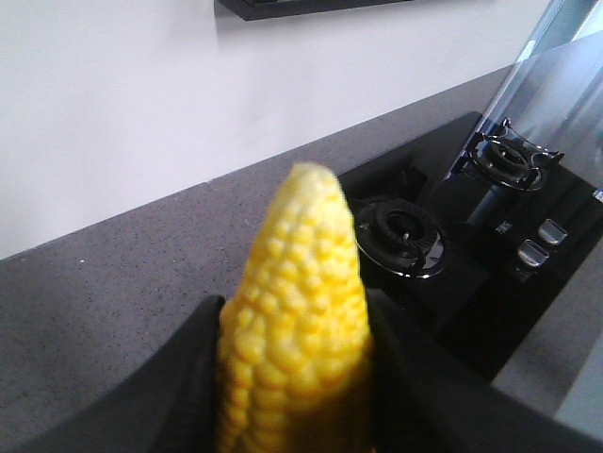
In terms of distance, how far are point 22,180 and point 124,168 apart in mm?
130

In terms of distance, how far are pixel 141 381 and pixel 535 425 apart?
60 mm

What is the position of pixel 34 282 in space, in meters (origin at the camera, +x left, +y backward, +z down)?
(0.311, -0.574, 0.103)

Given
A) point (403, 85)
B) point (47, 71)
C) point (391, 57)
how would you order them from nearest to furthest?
point (47, 71) < point (391, 57) < point (403, 85)

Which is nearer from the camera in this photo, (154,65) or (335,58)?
(154,65)

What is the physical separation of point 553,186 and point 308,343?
110.9 centimetres

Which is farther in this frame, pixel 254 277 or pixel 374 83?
pixel 374 83

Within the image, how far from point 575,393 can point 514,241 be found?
0.937 ft

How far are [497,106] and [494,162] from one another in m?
0.338

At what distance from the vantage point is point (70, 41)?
475mm

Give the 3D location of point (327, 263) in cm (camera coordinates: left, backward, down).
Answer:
(-0.8, -9.5, 1.3)

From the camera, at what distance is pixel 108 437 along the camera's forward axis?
6.3 centimetres

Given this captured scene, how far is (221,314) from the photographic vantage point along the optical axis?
10.7 cm

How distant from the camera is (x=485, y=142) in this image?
3.416 ft

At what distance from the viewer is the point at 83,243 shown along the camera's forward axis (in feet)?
2.081

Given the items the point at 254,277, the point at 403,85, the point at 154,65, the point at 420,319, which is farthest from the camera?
the point at 403,85

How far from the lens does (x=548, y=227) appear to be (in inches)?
34.12

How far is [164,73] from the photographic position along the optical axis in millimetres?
582

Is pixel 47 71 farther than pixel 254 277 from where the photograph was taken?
Yes

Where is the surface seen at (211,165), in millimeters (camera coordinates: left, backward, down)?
(129, -768, -54)

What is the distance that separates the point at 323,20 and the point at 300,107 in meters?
0.158

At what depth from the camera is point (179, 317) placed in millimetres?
589

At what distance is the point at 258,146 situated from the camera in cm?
83.0
